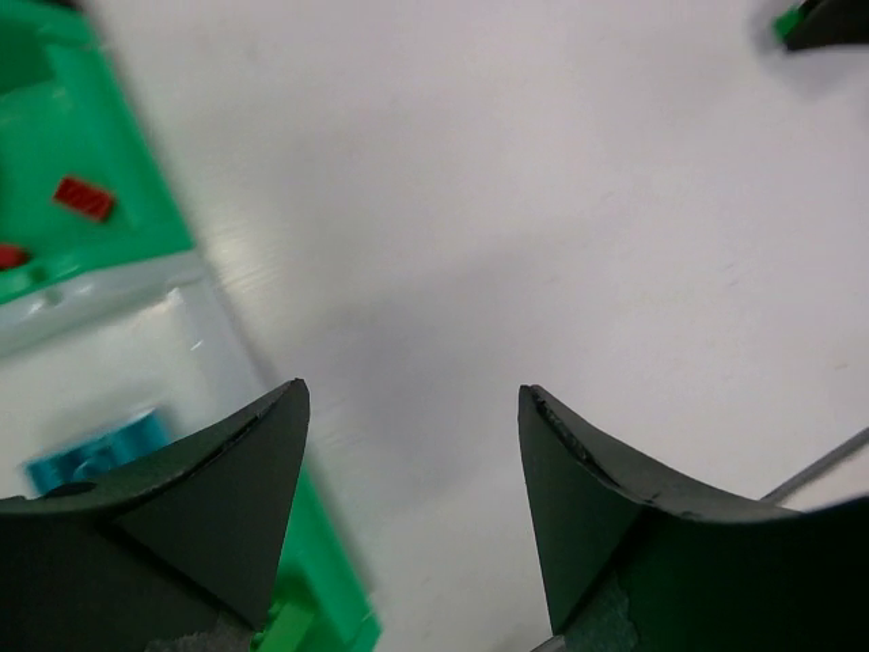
<question>Work out how far the green container seen at <44, 112> is from the camera's viewpoint. Measure in inches.</question>
<answer>10.7</answer>
<question>Tell me which way, left or right, the TCP should go for the green container seen at <44, 112>.</question>
<answer>left</answer>
